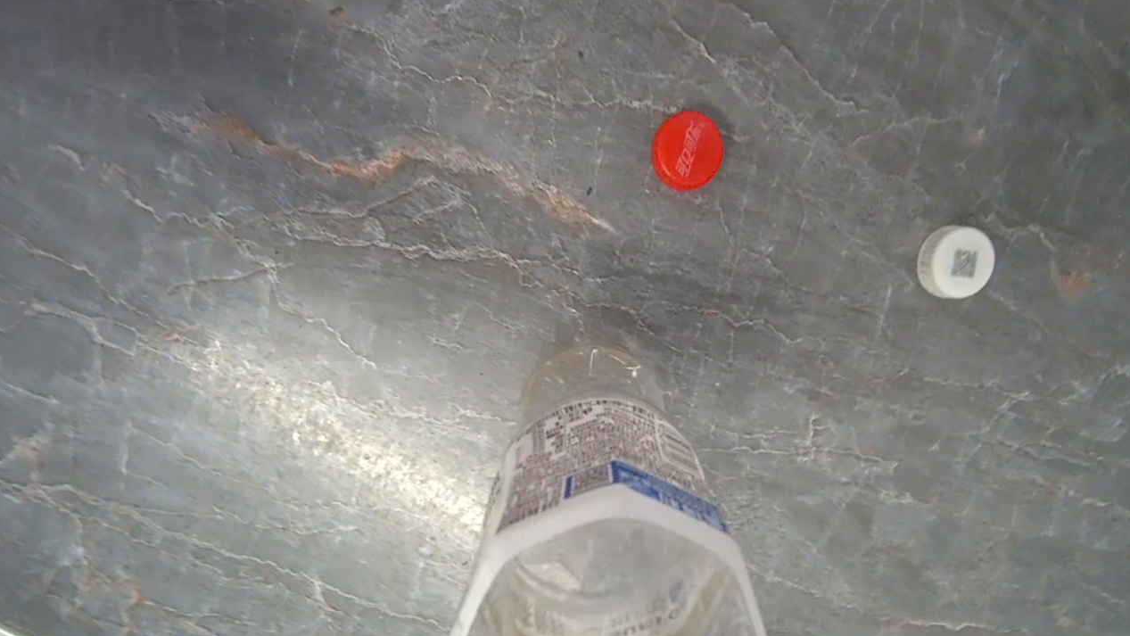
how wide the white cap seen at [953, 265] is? 32mm.
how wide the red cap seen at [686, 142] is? 30mm.
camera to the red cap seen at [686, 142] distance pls 248mm.
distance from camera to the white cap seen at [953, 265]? 265mm.
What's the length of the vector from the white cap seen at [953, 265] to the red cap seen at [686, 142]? 129mm.
